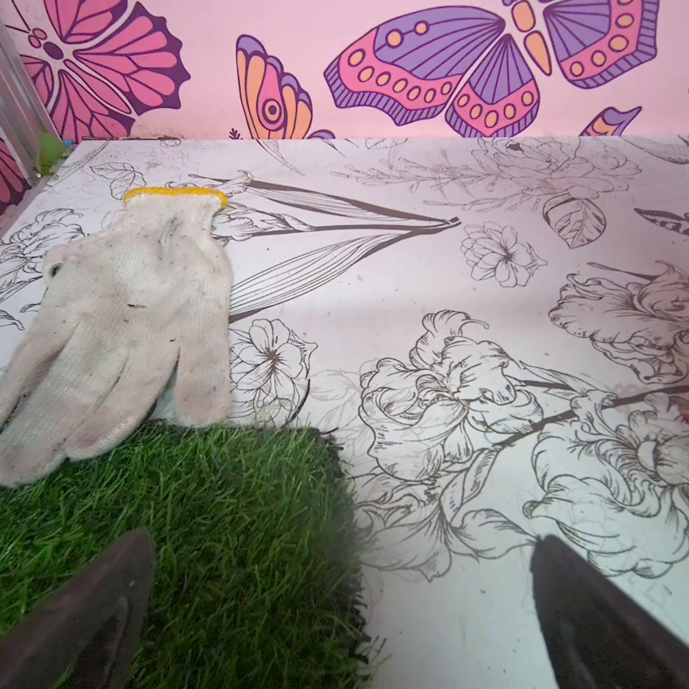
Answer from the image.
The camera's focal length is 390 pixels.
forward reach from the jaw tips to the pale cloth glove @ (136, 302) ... 0.154 meters.
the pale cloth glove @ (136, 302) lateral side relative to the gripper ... Left.
